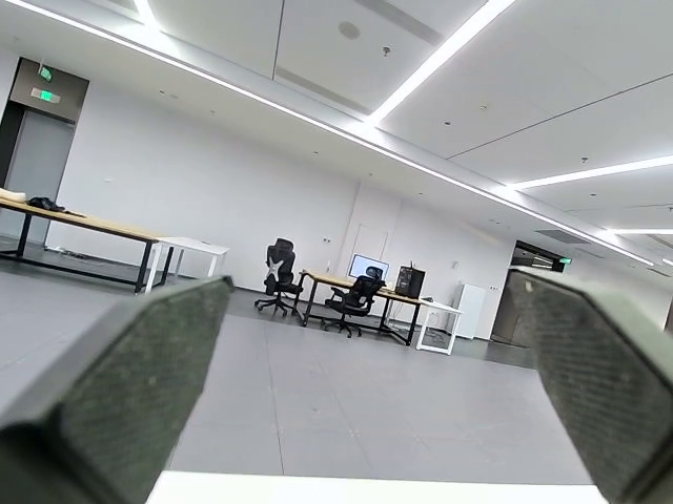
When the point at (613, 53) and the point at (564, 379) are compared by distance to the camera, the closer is the point at (564, 379).
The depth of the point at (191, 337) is 0.07 metres.
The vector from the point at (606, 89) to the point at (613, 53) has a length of 0.34 metres.
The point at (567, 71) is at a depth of 2.19 metres.
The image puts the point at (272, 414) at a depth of 1.81 metres.
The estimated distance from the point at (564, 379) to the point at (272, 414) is 1.99 metres.
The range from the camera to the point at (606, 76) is 2.11 metres.
